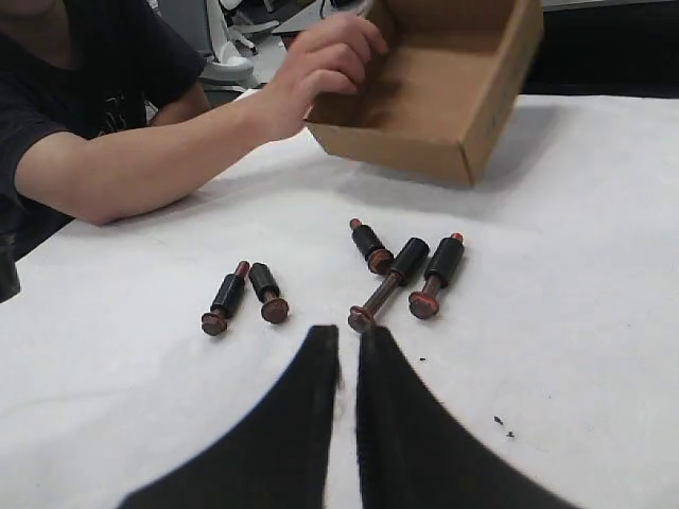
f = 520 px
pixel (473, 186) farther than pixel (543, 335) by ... 129 mm
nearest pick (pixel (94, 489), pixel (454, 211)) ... pixel (94, 489)
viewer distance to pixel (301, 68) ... 453 mm
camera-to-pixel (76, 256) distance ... 595 mm
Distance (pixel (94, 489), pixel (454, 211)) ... 310 mm
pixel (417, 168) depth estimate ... 419 mm
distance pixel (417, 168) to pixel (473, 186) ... 48 mm
